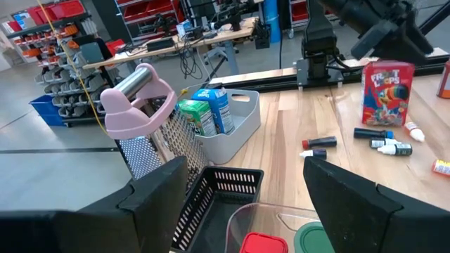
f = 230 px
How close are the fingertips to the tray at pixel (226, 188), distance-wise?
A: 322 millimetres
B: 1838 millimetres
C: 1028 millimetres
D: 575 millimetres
A
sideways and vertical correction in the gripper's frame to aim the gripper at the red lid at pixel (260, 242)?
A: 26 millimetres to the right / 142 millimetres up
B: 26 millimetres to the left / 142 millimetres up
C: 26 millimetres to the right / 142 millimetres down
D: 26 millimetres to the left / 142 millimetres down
C
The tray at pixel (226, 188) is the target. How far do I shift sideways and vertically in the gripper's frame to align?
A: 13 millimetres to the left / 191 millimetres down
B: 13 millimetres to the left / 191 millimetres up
A
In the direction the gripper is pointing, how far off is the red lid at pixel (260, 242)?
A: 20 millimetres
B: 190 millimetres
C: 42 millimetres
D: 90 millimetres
D
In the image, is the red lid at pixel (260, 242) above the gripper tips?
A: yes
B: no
B
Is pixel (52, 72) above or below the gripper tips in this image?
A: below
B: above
B
